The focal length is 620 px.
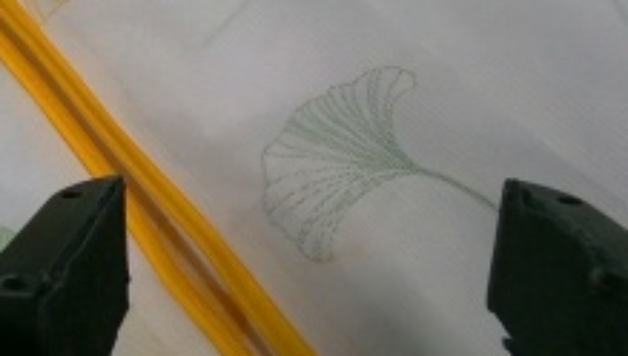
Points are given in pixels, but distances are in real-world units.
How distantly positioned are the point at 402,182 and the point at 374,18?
0.143 ft

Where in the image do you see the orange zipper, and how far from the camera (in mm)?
(73, 122), 156 mm

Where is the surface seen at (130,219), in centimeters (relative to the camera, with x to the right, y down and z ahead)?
(-4.5, 1.0, 14.7)

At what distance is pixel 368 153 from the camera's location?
0.485 feet

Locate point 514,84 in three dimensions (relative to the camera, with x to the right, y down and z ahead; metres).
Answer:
(0.046, -0.022, 0.151)

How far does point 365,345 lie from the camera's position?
0.441ft

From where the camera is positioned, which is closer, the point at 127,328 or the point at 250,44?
the point at 127,328

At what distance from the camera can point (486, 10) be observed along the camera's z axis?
0.517ft

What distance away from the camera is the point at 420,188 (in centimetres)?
14.4

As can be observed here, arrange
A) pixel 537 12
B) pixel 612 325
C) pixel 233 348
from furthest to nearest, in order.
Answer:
1. pixel 537 12
2. pixel 233 348
3. pixel 612 325

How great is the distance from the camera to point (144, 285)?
0.464 feet

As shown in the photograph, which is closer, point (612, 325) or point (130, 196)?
point (612, 325)

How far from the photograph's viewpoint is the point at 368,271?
139 millimetres

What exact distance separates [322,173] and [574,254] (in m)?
0.074

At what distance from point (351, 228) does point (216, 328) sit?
0.124 ft

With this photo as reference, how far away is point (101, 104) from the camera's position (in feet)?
0.516

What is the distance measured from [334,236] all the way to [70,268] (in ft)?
0.255

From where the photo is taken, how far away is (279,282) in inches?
5.50
